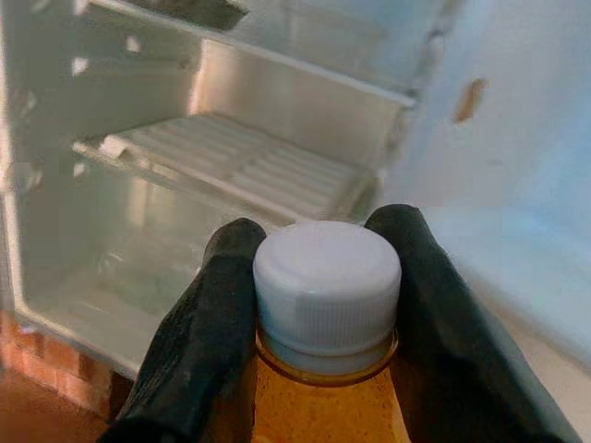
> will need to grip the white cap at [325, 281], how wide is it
About 0.026 m
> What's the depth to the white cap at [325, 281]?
About 0.063 m
